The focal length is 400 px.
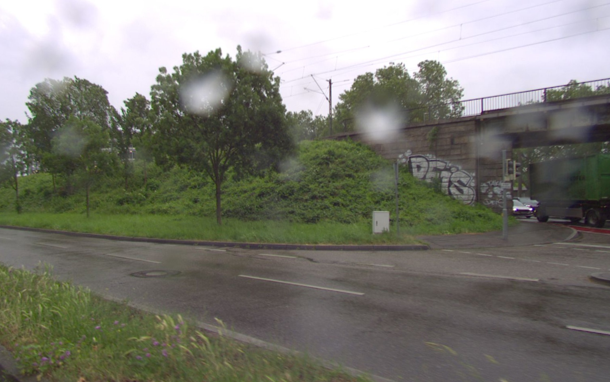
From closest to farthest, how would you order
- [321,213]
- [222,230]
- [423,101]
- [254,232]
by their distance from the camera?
[254,232] < [222,230] < [321,213] < [423,101]

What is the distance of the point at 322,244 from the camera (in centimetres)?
1428

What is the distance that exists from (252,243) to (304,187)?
9.66 m

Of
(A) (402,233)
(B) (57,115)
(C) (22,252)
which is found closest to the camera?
(C) (22,252)

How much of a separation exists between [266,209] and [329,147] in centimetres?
795

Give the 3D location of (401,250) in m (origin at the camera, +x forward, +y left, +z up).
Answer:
(13.94, -3.27, -1.94)

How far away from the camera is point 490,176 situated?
2504 cm

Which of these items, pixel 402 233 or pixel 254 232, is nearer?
pixel 254 232

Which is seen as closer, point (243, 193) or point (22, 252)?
point (22, 252)

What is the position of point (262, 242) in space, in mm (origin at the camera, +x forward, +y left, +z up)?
(14874, 1598, -1856)

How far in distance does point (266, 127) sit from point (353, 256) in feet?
26.7

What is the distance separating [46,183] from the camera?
5526 cm

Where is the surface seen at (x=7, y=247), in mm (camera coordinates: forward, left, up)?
(13956, 10808, -1992)

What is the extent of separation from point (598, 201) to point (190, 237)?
872 inches

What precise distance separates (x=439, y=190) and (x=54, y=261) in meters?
22.2

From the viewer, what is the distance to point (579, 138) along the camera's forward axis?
29.5m

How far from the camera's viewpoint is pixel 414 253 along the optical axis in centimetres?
1270

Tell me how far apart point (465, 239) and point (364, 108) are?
37.8 m

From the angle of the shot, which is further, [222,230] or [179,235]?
[222,230]

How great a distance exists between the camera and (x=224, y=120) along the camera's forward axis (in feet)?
61.4

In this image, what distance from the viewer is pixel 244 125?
1789cm

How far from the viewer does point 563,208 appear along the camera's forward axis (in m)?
25.3

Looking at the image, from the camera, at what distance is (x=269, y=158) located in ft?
60.2
